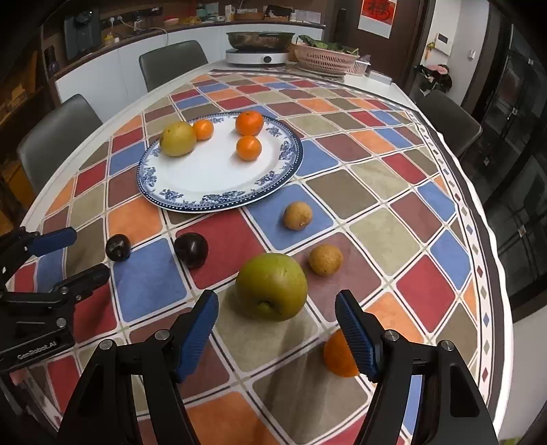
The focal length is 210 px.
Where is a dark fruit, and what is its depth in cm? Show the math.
Location: (190, 246)
Edge pixels: (189, 232), (193, 268)
Span in pixels = sqrt((193 - 189)**2 + (268 - 232)**2) = 36 px
Physical span ~ 2.9 cm
Depth = focal length * physical span / span in pixels = 210 * 2.9 / 36 = 16.9 cm
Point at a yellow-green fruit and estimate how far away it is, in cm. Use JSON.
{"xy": [270, 283], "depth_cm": 12.4}
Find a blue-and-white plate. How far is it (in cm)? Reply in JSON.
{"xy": [209, 178], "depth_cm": 22.9}
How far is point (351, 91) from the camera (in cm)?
49.0
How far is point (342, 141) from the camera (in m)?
0.30
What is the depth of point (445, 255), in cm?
19.8
